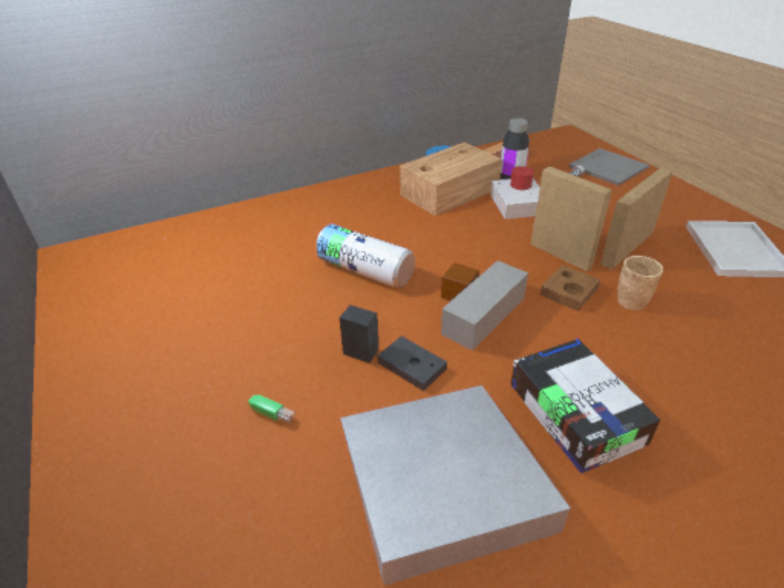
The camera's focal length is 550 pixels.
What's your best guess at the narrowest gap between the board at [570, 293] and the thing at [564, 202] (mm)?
25 mm

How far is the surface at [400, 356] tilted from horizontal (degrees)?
0 degrees

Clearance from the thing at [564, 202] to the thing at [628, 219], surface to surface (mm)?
13 mm

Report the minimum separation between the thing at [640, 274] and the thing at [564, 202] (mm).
54 mm

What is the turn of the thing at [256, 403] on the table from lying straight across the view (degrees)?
28 degrees

